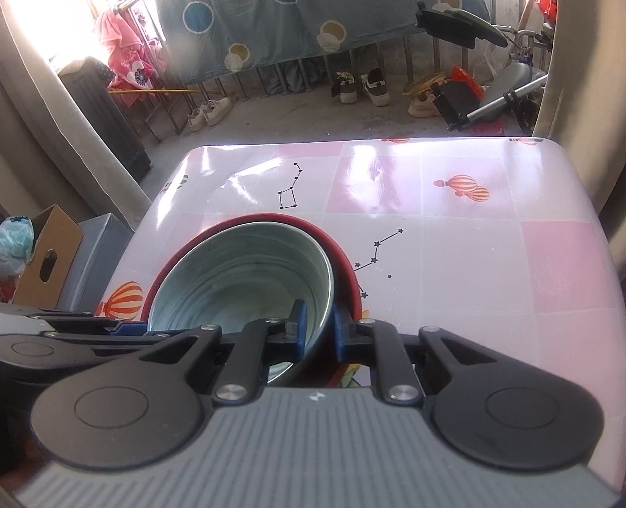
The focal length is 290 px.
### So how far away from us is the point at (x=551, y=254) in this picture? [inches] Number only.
9.7

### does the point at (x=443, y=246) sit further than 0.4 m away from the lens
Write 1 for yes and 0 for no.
0

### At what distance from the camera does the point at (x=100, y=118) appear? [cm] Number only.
115.9

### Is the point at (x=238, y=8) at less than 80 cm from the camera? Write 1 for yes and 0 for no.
0

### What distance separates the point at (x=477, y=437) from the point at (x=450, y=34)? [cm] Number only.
115.2

